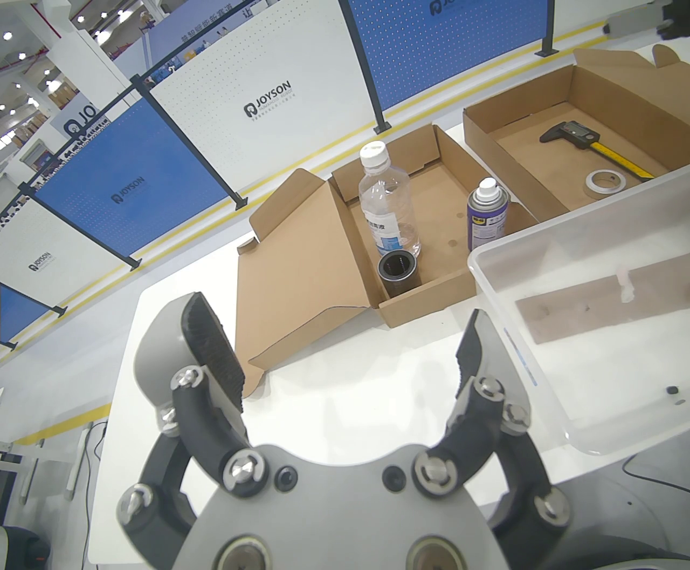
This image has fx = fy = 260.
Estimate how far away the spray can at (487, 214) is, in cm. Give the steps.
Actual size ≈ 4.4 cm
Edge pixels: (467, 214), (506, 214)
Apparent size = 506 - 467 = 39 px
Distance = focal length × actual size / apparent size = 260 × 4.4 / 39 = 29.3 cm
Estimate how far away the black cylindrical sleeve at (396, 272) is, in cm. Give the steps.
Actual size ≈ 5.0 cm
Edge pixels: (380, 280), (417, 263)
Apparent size = √((417 - 380)² + (280 - 263)²) = 41 px
Distance = focal length × actual size / apparent size = 260 × 5.0 / 41 = 31.7 cm
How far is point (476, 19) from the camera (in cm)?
170.2
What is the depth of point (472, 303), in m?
0.340
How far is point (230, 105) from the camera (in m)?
1.917
